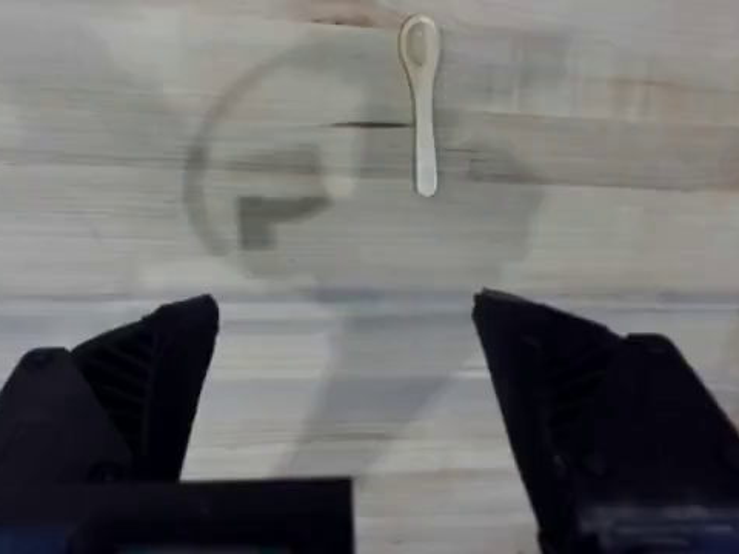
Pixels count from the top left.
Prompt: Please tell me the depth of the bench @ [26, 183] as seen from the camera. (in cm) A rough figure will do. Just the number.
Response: 33

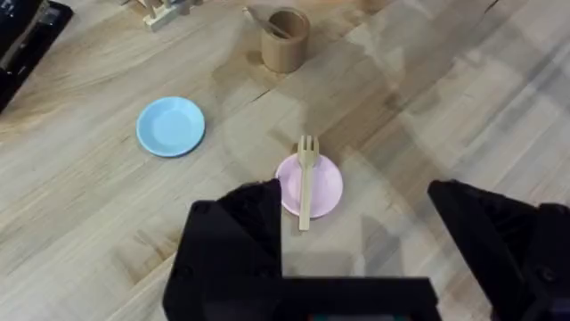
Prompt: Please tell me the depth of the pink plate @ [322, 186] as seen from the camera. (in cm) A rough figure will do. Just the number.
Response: 38

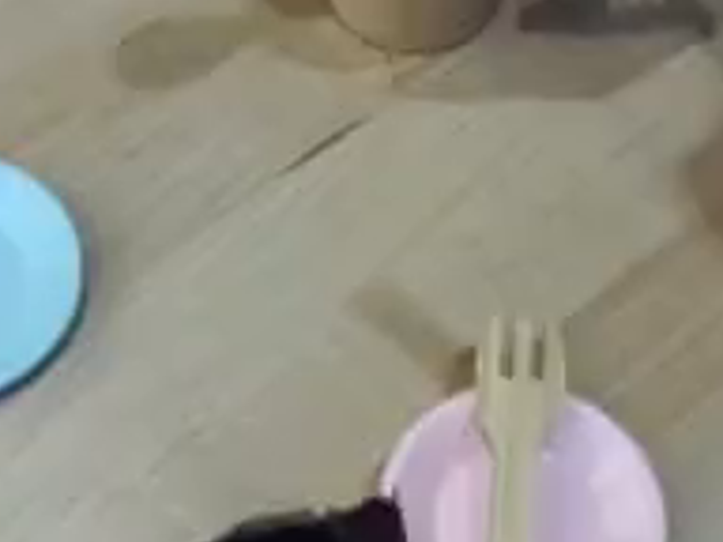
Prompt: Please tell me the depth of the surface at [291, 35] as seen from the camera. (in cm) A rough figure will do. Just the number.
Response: 45

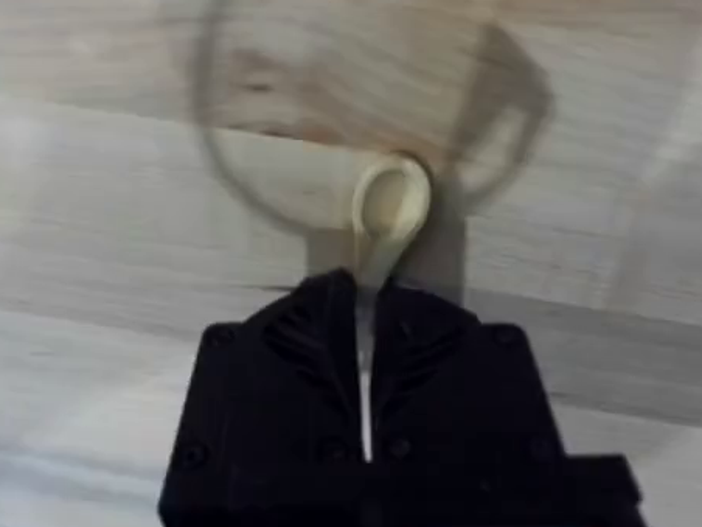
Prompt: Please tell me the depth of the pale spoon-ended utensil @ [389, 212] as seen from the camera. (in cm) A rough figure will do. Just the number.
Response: 20

